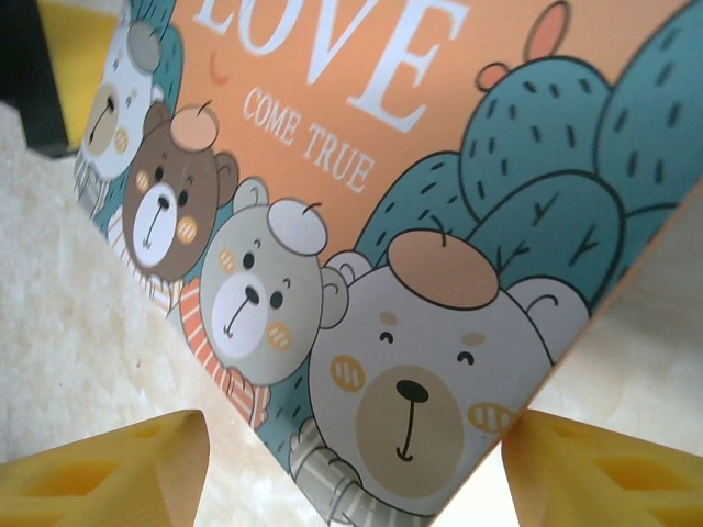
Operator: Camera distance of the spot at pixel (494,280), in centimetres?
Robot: It's roughly 7.4 cm from the lens.
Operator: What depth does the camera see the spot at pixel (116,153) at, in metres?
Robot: 0.141 m.
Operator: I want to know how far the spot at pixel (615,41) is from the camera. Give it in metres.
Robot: I'd say 0.063 m.
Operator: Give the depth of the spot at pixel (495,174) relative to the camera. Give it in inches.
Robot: 2.9 in or so.
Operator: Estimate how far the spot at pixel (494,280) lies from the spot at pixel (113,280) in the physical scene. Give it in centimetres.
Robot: Best guess: 29.2 cm.
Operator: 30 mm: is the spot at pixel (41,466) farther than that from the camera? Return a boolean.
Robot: true
